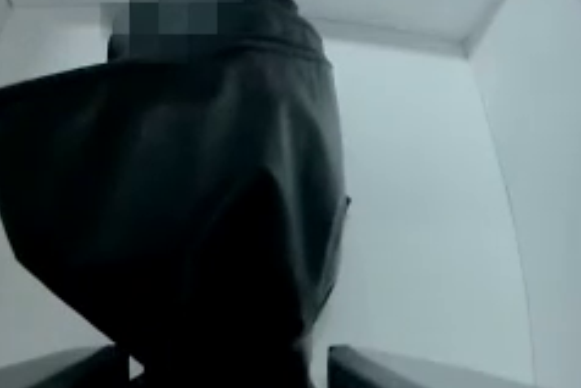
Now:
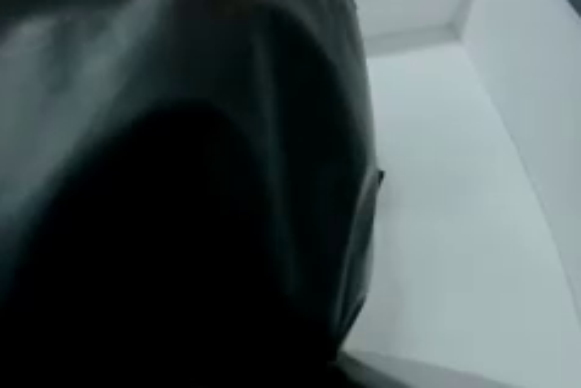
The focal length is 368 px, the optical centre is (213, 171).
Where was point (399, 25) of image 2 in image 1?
[412, 23]
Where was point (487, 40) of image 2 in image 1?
[498, 62]
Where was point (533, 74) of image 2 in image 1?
[547, 108]
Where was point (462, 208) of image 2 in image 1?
[435, 236]
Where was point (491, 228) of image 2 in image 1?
[463, 267]
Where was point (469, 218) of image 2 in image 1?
[441, 250]
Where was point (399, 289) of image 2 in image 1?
[342, 313]
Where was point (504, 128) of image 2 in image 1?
[497, 161]
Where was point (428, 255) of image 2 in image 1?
[386, 280]
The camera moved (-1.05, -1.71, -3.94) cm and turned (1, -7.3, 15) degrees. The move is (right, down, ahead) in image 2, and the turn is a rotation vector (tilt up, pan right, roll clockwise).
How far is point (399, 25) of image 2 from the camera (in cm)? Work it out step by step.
Same point in image 1: (412, 23)
Lens distortion: too large to triangulate
Estimated depth ≈ 20.7 cm
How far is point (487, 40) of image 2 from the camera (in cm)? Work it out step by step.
Same point in image 1: (498, 62)
Lens distortion: too large to triangulate
Estimated depth ≈ 18.5 cm
